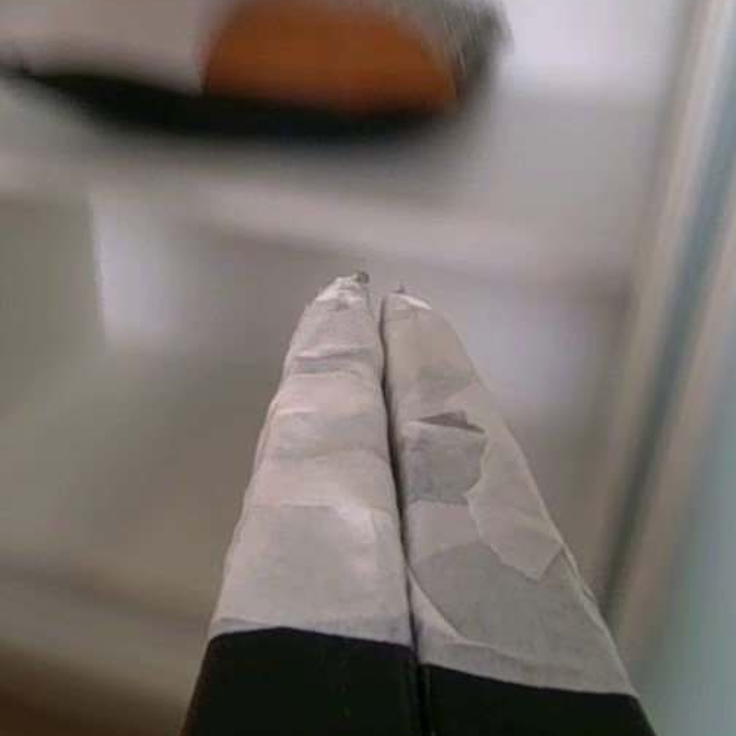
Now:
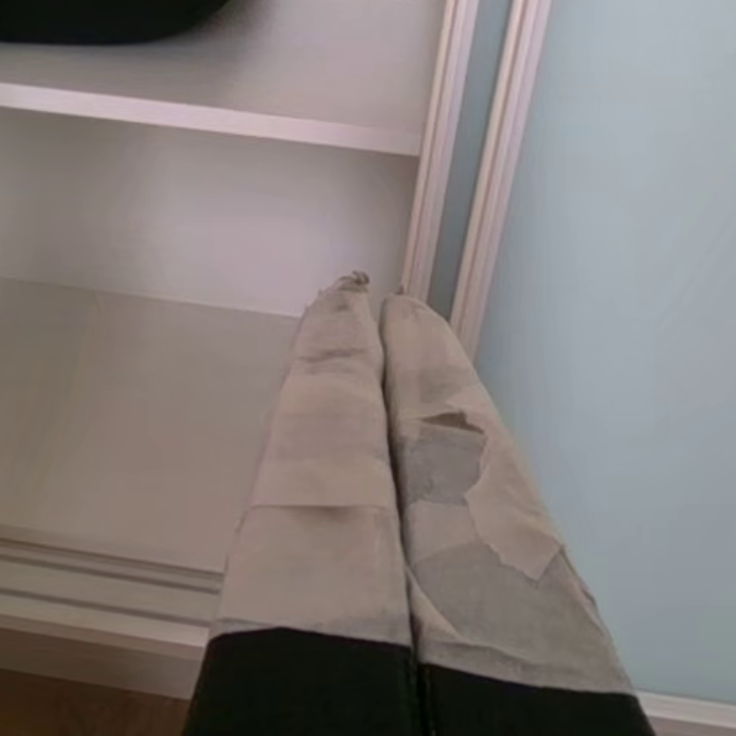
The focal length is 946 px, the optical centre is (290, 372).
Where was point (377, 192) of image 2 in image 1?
[591, 293]
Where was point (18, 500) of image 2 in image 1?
[216, 580]
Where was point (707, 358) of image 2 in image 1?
out of view
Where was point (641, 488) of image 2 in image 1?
out of view
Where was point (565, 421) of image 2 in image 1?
out of view
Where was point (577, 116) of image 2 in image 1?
out of view
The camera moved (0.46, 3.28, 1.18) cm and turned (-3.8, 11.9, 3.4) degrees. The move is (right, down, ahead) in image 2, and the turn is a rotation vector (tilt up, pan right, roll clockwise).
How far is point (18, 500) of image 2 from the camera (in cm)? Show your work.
In image 1: (216, 580)
Lens distortion: small
Corrected for the turn = (216, 580) rotated by (3.8, -11.9, -3.4) degrees = (26, 531)
Disparity in y = 531 − 500 = 31 px
Pixels from centre = 531 − 372 = 159 px
Depth = (focal length × move down − pixels from centre × move ahead) ÷ disparity = (946 × 3.28 − 159 × 1.18) ÷ 31 = (3102.88 − 187.62) ÷ 31 = 2915.26 ÷ 31 = 94.0 cm
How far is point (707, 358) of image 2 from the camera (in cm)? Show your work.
In image 1: out of view, so can't triangulate
Depth by eye ≈ 61.7 cm
